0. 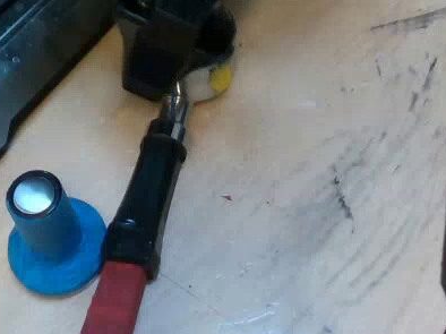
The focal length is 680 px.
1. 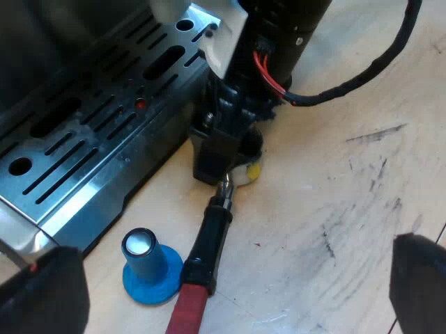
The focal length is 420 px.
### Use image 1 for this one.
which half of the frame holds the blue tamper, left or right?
left

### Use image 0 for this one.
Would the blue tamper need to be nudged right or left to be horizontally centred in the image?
right

